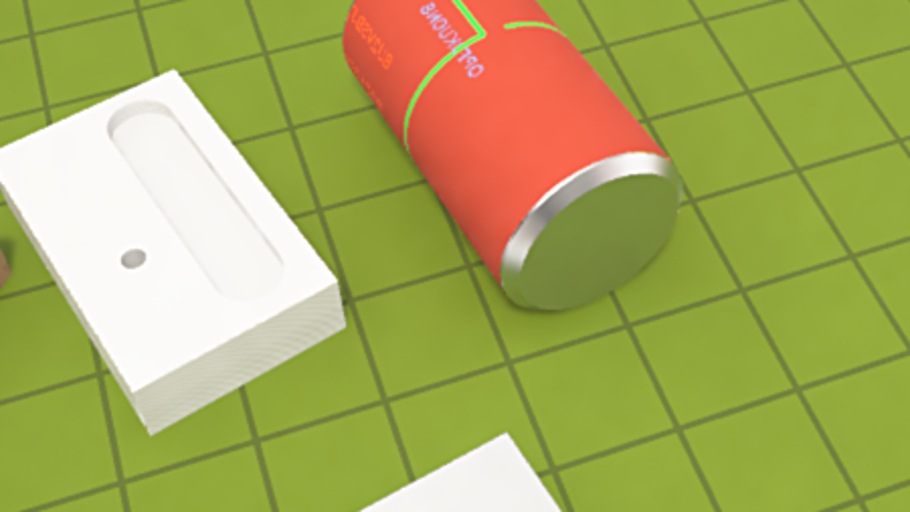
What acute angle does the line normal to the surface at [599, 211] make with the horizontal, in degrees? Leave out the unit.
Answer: 0
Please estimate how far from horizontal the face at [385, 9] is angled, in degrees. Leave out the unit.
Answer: 40
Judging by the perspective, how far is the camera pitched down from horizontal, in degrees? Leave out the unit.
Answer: 53
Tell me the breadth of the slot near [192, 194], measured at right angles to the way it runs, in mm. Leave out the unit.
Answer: 23
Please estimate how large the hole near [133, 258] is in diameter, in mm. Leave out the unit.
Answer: 8
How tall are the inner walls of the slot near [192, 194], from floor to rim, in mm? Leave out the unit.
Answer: 7
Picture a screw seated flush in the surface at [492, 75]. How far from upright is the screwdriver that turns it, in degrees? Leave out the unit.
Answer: 15
